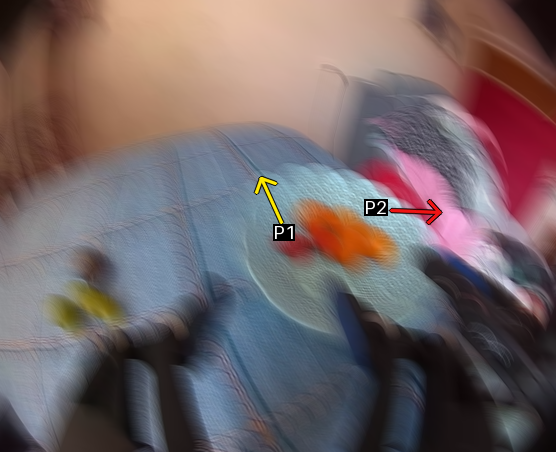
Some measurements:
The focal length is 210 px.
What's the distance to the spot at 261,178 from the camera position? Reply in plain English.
That's 0.319 m.
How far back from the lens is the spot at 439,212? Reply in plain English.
Approximately 0.893 m.
